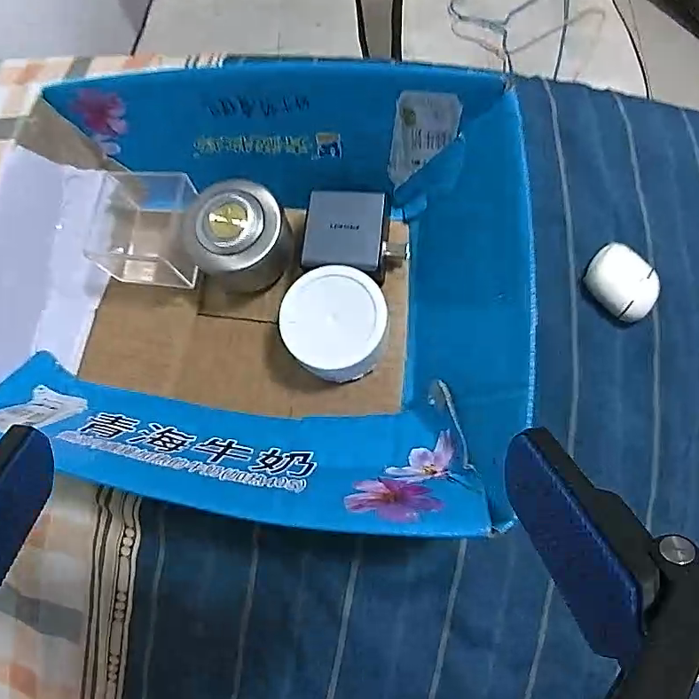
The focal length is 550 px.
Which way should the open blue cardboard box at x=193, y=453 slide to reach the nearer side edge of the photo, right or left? left
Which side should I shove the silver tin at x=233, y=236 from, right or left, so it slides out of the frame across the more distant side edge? left
